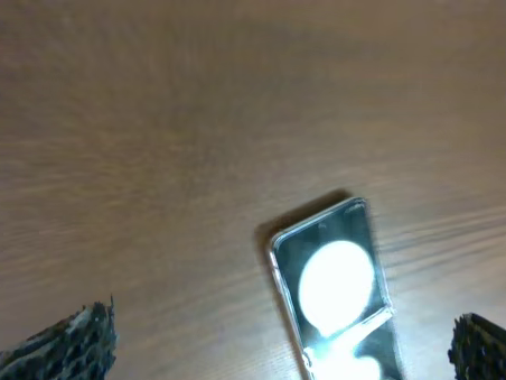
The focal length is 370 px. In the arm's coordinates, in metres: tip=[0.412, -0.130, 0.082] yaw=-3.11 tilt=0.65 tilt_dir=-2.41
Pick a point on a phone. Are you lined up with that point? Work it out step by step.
Phone: at (328, 274)
Where the gripper would land if lowered straight down: (187, 258)
Gap right in the picture ≈ 0.084 m
Gap up in the picture ≈ -0.017 m
Picture right, in the arm's axes = (cos(yaw), sin(yaw)) = (cos(-3.11), sin(-3.11)) = (-1.000, -0.032)
Picture up, in the arm's axes = (-sin(yaw), cos(yaw)) = (0.032, -1.000)
Move = gap right × picture right + gap up × picture up = 0.084 × (-1.000, -0.032) + (-0.017) × (0.032, -1.000) = (-0.085, 0.014) m
Target = tip + move = (0.412, -0.130) + (-0.085, 0.014) = (0.327, -0.116) m
Length of the move = √((-0.085)² + 0.014²) = 0.086 m
Lined up (within 0.02 m)? 0.086 ≥ 0.02, so no
